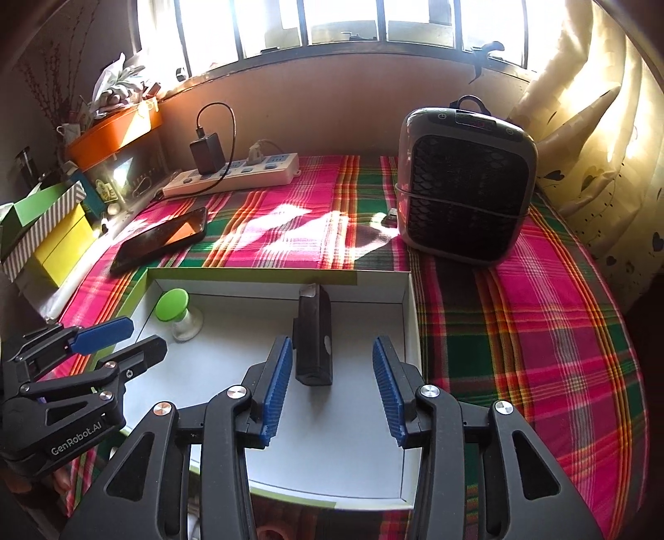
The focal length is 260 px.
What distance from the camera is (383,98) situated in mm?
361

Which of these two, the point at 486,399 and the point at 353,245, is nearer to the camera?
the point at 486,399

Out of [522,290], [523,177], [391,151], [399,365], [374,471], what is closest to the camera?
[399,365]

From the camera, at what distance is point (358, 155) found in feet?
1.38

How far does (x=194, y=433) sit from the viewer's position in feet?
0.21

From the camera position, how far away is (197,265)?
251 millimetres

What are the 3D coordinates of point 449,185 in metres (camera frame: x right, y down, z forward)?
(0.090, -0.071, 0.170)

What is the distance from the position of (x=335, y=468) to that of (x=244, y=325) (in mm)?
126

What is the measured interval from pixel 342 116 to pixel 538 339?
45.1 centimetres

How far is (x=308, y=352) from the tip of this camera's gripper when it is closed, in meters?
0.02

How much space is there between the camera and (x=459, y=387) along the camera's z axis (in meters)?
0.14

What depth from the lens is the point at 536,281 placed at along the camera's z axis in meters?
0.20

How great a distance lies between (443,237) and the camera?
20.1 centimetres

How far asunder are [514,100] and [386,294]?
449 mm

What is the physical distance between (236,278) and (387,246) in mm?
141

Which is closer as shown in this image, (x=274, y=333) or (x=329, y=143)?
(x=274, y=333)

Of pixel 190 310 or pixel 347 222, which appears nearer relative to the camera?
pixel 190 310

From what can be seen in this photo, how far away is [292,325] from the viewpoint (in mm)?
189

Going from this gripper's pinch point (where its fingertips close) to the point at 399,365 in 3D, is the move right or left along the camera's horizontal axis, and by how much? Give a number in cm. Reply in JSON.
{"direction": "right", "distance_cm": 2.6}

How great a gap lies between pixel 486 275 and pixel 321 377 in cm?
17.4

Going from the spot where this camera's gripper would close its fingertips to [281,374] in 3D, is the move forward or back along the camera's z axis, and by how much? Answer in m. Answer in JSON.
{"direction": "back", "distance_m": 0.035}

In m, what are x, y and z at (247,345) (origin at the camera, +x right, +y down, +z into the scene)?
(-0.062, 0.050, 0.180)

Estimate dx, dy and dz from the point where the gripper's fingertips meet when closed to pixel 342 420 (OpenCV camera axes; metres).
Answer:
(0.007, 0.050, 0.009)

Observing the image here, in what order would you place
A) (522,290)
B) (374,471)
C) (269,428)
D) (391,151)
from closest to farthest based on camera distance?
(269,428)
(374,471)
(522,290)
(391,151)

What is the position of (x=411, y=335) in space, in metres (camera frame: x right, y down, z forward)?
(0.050, 0.035, 0.150)

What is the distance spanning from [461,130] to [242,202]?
0.954ft

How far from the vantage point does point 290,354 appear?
111mm
